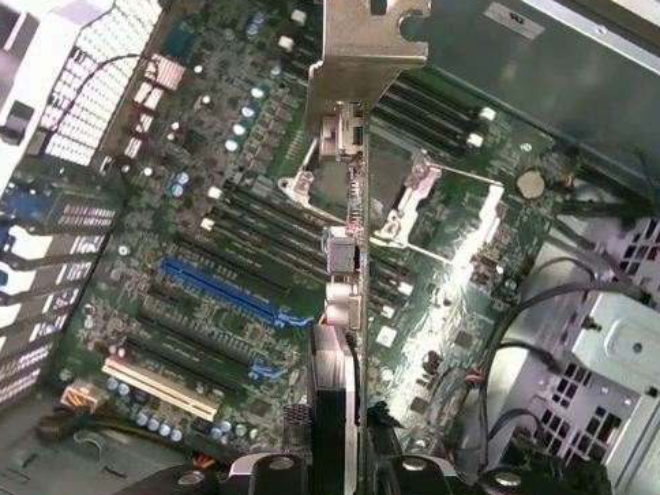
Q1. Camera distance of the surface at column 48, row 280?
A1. Approximately 31.0 cm

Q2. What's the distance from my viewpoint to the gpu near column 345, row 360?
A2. Approximately 14.0 cm

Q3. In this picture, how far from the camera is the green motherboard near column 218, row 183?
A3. Approximately 37.9 cm

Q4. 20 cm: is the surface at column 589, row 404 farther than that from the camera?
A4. Yes

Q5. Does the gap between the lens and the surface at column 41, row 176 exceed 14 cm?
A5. Yes

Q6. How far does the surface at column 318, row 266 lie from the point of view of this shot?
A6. Approximately 38.5 cm

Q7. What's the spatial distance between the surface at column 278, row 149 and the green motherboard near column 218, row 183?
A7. Approximately 4.9 cm

